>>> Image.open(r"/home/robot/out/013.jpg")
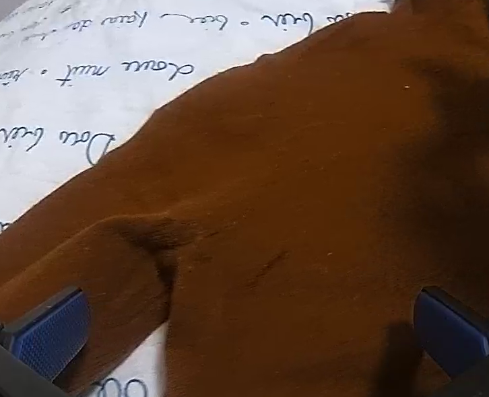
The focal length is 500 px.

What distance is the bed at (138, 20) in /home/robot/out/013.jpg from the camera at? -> 13.9 inches
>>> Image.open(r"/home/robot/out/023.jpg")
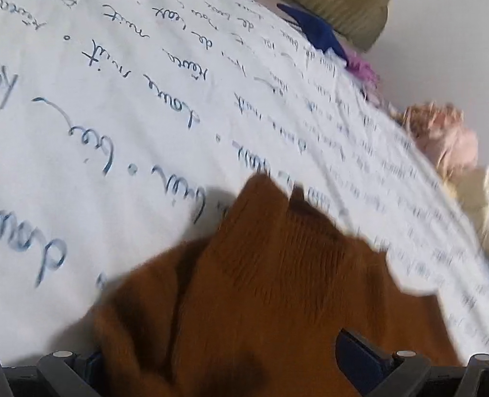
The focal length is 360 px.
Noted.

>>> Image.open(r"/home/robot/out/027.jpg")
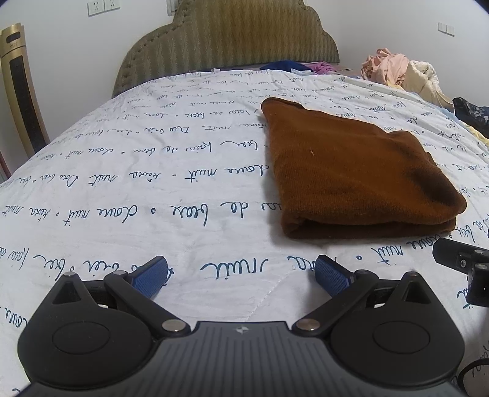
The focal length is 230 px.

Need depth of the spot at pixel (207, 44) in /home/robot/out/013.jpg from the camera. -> 12.6 inches
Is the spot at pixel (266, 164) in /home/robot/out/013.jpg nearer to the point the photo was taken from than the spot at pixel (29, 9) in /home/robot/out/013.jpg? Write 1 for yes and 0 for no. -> 1
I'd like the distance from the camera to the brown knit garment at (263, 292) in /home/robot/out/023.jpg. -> 7.4 inches
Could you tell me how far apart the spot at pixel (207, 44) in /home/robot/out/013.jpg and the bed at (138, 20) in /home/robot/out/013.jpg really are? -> 2.8 inches
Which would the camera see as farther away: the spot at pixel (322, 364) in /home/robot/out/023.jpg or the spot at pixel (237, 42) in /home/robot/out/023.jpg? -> the spot at pixel (237, 42) in /home/robot/out/023.jpg
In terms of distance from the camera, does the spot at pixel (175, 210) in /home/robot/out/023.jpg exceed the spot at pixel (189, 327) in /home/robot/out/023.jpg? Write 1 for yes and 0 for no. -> 1
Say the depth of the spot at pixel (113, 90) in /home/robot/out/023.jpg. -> 7.7 inches
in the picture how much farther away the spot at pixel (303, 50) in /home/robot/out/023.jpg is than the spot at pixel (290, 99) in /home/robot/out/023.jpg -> 4.8 inches
